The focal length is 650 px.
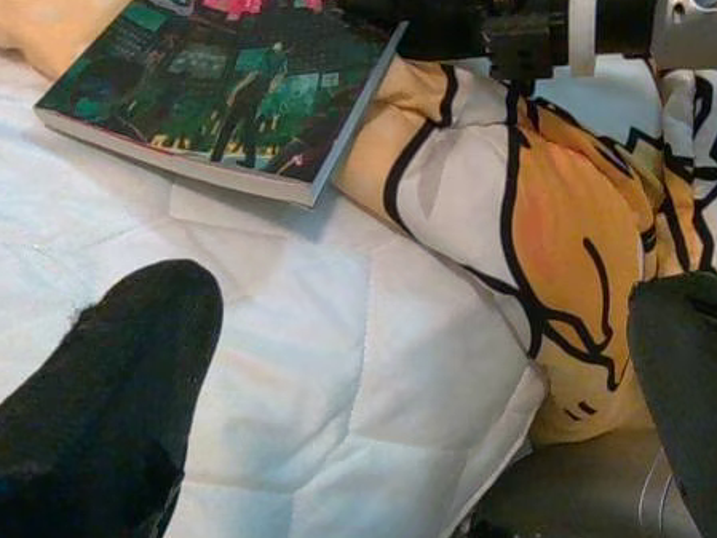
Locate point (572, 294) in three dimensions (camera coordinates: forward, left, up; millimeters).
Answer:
(307, -102, -12)

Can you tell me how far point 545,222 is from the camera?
11.67 inches

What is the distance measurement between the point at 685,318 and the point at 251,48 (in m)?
0.25

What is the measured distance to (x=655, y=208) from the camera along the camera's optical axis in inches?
13.73

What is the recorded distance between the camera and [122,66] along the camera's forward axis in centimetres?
29.6

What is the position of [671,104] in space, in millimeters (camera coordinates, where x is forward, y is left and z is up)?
(359, -179, 94)

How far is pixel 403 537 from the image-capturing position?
30.0 cm

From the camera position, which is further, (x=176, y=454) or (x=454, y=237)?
(x=454, y=237)

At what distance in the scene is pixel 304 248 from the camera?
0.29 m

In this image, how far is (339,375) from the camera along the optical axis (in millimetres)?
278

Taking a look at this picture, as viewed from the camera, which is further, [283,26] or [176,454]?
[283,26]

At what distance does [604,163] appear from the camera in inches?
12.62

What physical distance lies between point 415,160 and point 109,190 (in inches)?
5.39

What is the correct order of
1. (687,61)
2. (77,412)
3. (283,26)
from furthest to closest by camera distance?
(283,26) → (687,61) → (77,412)

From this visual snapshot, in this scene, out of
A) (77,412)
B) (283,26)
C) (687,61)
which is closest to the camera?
(77,412)

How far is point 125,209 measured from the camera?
11.12 inches

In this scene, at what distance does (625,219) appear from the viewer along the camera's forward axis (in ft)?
1.07

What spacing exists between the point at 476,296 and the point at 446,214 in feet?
0.15

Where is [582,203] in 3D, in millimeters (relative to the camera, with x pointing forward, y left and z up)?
(309, -108, 32)

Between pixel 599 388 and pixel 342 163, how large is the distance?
187 millimetres

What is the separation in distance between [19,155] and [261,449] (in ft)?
0.55

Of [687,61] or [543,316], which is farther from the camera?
[543,316]

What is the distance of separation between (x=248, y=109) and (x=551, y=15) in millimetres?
130
